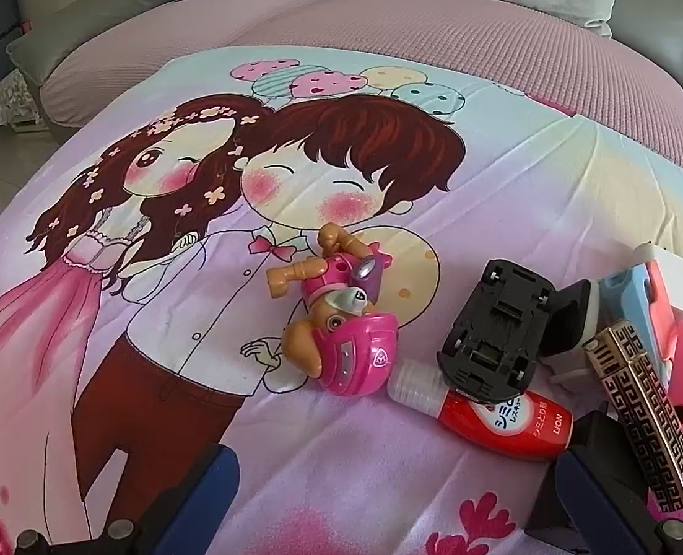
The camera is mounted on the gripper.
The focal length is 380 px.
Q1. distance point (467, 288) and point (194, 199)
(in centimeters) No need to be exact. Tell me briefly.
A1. The segment joining point (467, 288) and point (194, 199) has a length of 17 cm.

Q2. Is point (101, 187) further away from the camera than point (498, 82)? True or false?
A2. false

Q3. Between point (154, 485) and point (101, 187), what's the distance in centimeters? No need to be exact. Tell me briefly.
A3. A straight line from point (154, 485) to point (101, 187) would be 22 cm long.

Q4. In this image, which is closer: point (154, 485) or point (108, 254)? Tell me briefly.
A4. Of point (154, 485) and point (108, 254), nearest the camera position is point (154, 485).

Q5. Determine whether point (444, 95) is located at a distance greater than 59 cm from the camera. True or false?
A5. false

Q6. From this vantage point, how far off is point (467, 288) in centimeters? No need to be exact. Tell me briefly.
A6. In this image, the depth of point (467, 288) is roughly 18 cm.

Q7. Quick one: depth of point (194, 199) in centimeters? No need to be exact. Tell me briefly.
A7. Point (194, 199) appears at a camera distance of 23 cm.

